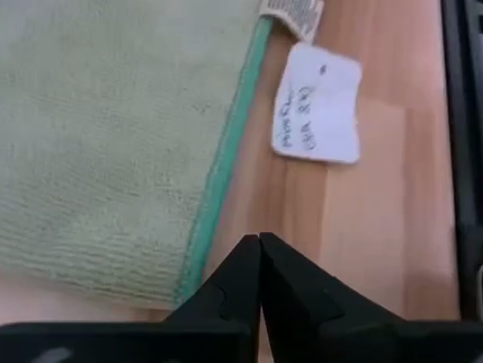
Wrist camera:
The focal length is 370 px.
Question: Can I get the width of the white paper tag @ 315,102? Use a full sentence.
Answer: To fit around the white paper tag @ 315,102, the fingers should spread 1.3 in.

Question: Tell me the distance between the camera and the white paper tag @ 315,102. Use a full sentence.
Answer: Relative to the camera, the white paper tag @ 315,102 sits at a depth of 5.9 in.

